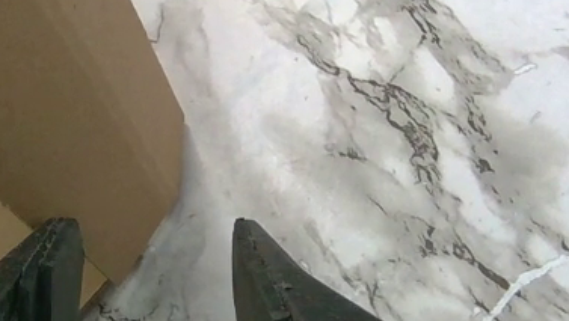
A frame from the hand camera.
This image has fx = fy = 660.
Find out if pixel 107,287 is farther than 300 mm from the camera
No

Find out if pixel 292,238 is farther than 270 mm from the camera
No

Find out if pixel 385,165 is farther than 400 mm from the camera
No

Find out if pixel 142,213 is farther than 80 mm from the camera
Yes

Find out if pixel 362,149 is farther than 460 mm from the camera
No

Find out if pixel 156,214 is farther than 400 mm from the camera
No

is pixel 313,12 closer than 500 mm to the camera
Yes

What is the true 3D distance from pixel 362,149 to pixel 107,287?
86 mm

